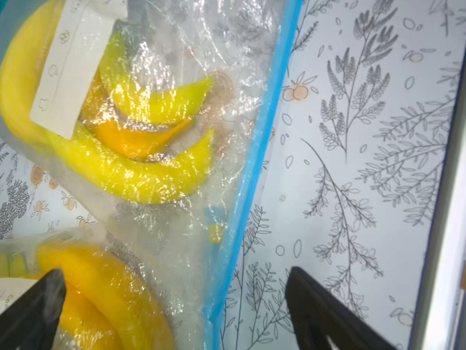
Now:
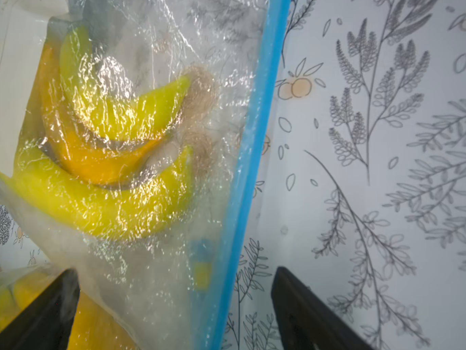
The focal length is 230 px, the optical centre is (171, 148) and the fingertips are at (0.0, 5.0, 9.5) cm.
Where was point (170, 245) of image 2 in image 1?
[190, 209]
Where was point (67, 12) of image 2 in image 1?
[126, 17]
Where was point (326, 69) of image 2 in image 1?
[319, 80]
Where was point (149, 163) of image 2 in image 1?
[173, 145]
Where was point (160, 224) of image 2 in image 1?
[182, 192]
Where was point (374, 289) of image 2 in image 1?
[347, 239]
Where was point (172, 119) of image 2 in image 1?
[198, 110]
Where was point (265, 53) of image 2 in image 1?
[275, 64]
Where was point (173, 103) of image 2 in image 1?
[202, 95]
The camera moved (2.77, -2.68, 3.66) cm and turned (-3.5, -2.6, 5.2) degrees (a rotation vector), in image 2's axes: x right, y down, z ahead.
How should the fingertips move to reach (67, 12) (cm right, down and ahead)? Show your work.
Match in image 1: (126, 17)
Lens distortion: small
Corrected for the turn = (126, 17) rotated by (3.5, 2.6, -5.2) degrees = (123, 3)
Parallax in x = 123 - 67 = 56 px
Pixels from centre = 123 - 171 = -48 px
Depth = (focal length * move right - pixels from centre * move ahead) / parallax = (230 * 2.77 - (-48) * 3.66) / 56 = (637.1 - (-175.68)) / 56 = 812.78 / 56 = 14.5 cm
Right of the camera ~ -6.6 cm
Down from the camera ~ -8.0 cm
Offset = (right, down, depth) - fingertips = (-6.6, -8.0, 14.5) - (0.0, 5.0, 9.5) = (-6.6, -13.0, 5.0) cm
If I closed now, would that point be between the fingertips? no
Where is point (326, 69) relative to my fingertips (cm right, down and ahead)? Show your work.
Match in image 1: (319, 80)
Lens distortion: small, but non-square pixels can throw off triangulation
Depth ~ 12.6 cm
Right of the camera ~ 8.5 cm
Down from the camera ~ -4.1 cm
Offset = (right, down, depth) - fingertips = (8.5, -4.1, 12.6) - (0.0, 5.0, 9.5) = (8.5, -9.1, 3.1) cm
If I closed now, would that point be between the fingertips? no
